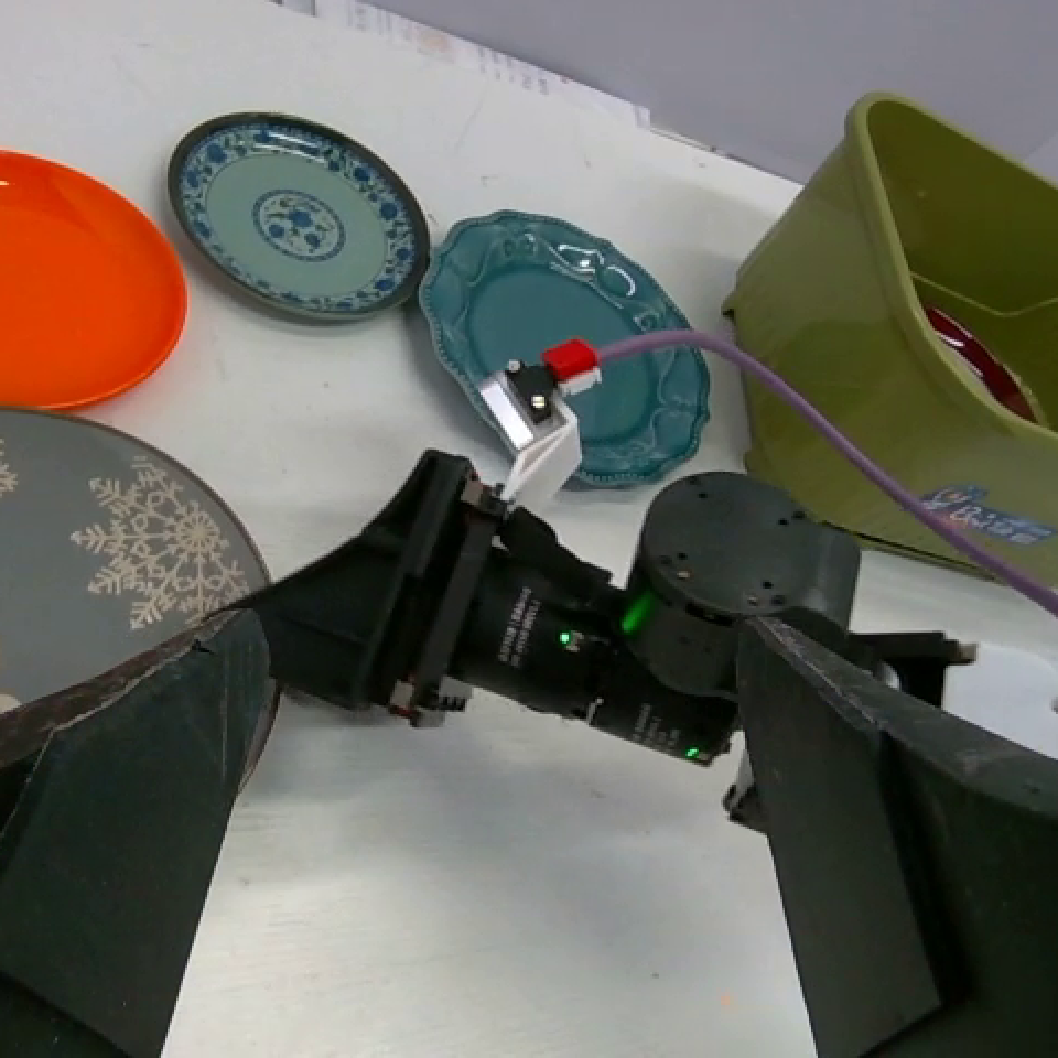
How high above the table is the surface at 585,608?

It's 13.2 cm up.

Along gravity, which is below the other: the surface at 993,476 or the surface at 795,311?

The surface at 795,311 is lower.

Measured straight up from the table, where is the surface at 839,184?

It's 14.1 cm up.

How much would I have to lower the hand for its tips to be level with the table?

The drop is 25.7 cm.

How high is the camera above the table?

It's 38.4 cm up.

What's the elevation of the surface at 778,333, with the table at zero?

Its height is 5.9 cm.

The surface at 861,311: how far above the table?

Its height is 13.1 cm.

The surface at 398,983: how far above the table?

Its height is 0.0 cm.

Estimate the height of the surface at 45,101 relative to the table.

Its height is 0.0 cm.

